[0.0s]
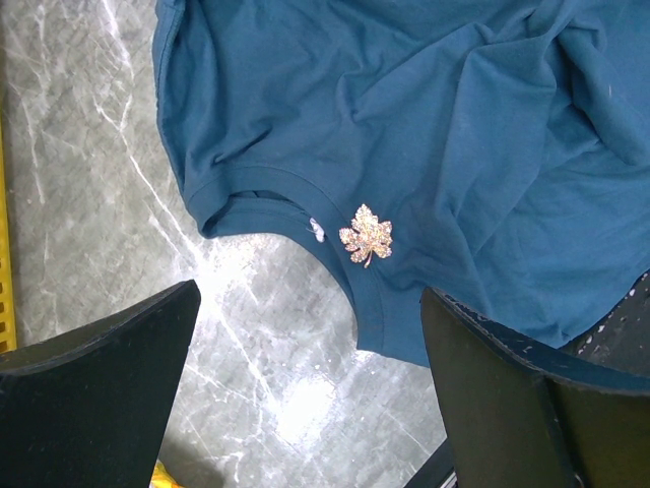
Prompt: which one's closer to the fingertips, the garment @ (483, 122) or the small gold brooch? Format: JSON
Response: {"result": "small gold brooch"}

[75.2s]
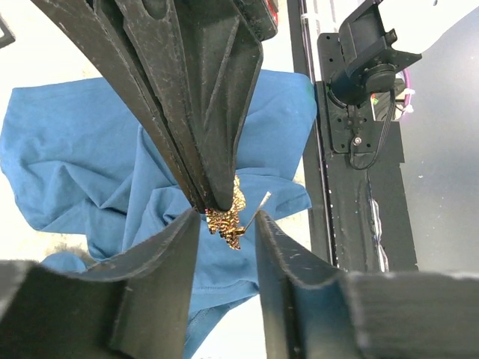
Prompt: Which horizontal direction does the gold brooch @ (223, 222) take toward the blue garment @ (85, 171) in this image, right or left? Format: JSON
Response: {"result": "left"}

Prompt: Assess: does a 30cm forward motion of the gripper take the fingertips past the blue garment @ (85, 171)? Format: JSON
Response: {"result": true}

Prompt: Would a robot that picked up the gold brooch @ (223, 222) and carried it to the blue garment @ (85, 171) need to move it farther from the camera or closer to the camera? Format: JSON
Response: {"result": "farther"}

